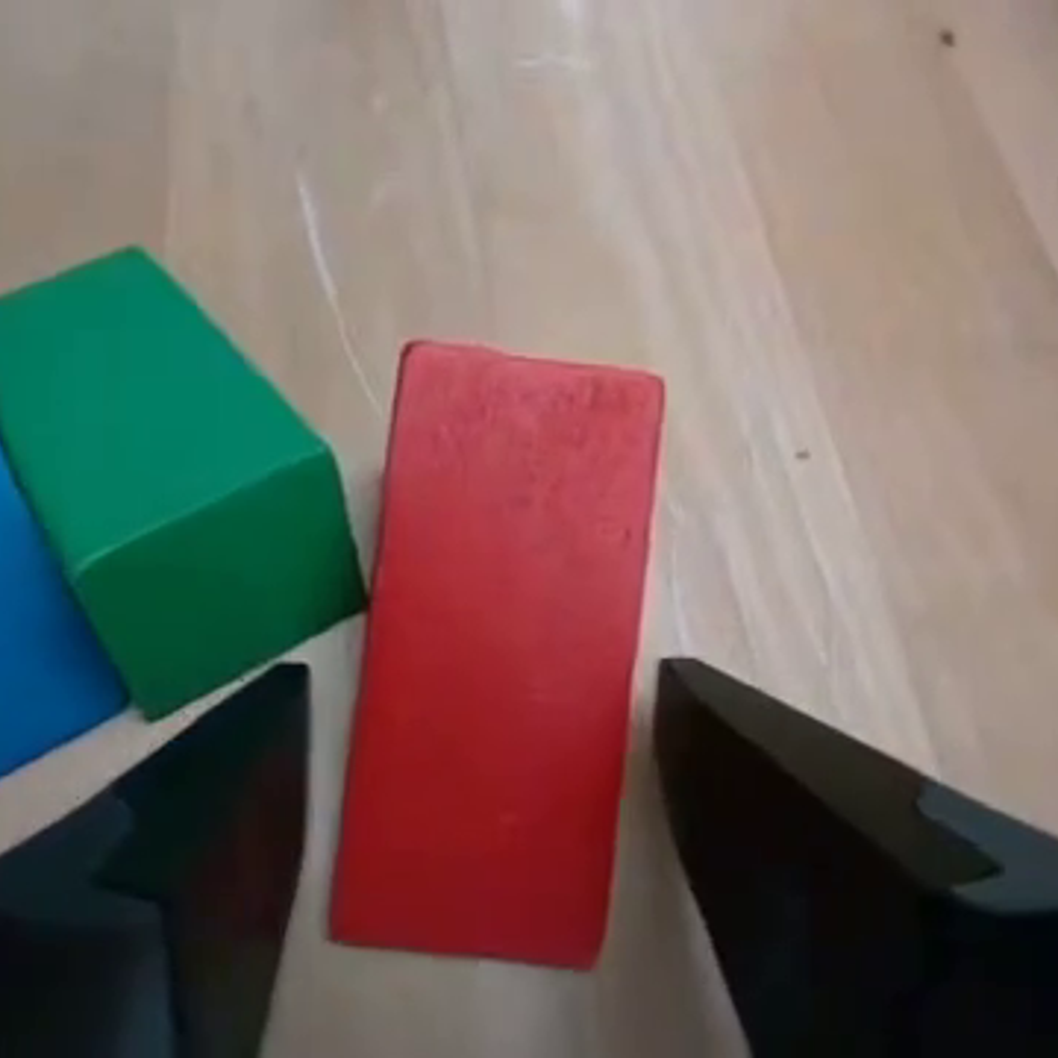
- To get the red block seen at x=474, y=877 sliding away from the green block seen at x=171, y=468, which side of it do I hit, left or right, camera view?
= left
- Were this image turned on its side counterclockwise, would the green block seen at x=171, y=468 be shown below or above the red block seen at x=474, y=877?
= below
